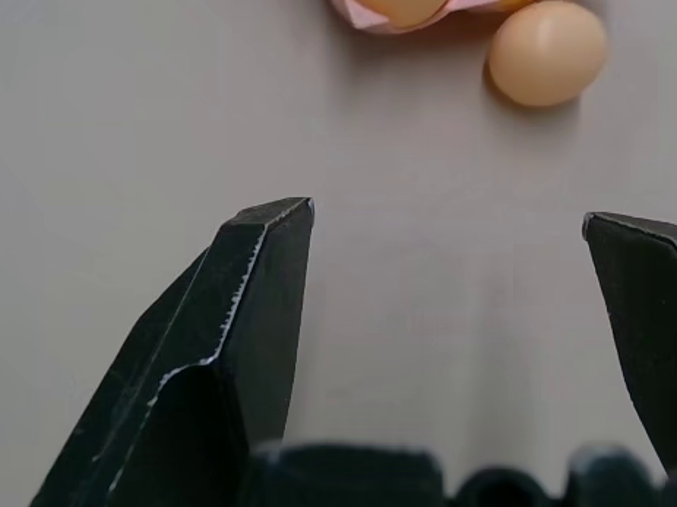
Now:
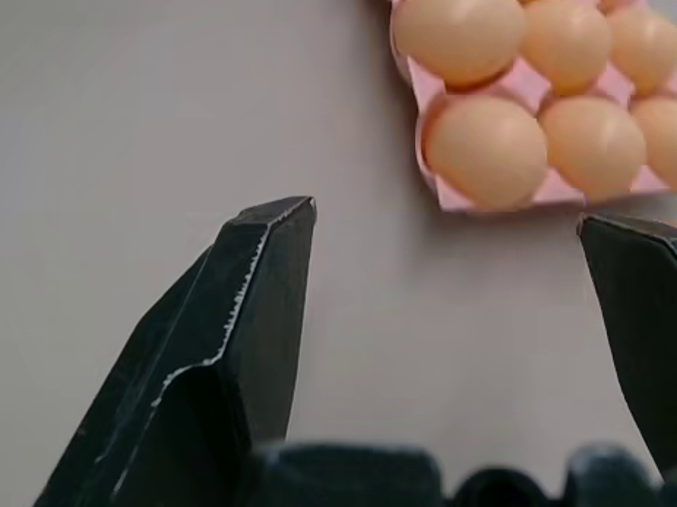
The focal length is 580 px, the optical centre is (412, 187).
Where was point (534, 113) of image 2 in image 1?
out of view
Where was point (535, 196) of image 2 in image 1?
[451, 4]
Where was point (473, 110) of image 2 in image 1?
out of view
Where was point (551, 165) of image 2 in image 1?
out of view
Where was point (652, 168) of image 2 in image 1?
out of view
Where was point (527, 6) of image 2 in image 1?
out of view
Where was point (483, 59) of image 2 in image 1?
out of view
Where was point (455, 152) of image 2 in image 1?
out of view
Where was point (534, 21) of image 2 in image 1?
out of view
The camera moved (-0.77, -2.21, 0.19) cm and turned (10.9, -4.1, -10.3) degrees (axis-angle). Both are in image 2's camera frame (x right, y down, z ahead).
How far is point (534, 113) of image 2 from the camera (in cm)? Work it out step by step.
Same point in image 1: out of view, so can't triangulate
Depth by eye ~ 21.7 cm
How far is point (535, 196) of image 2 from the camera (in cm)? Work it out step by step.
Same point in image 1: (451, 4)
Lens distortion: small
With the camera's turn undone = (451, 4) rotated by (-10.9, 4.1, 10.3) degrees = (512, 131)
Parallax in y = 131 - 196 = -65 px
Pixels from centre = 131 - 187 = -56 px
Depth = (focal length * move down - pixels from centre * move ahead) / parallax = (580 * (-2.21) - (-56) * 0.19) / (-65) = (-1281.8 - (-10.64)) / (-65) = -1271.16 / (-65) = 19.6 cm
